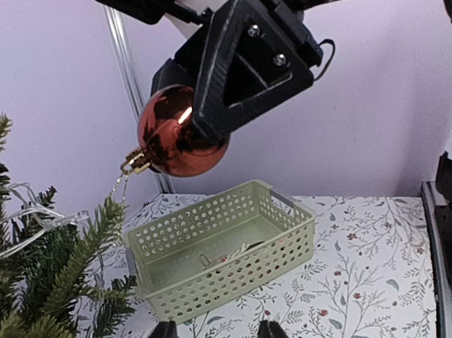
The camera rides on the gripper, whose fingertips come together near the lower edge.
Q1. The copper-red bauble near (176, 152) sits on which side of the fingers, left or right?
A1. Left

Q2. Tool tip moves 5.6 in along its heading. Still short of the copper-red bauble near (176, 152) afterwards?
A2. No

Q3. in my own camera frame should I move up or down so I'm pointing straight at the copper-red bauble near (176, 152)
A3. Up

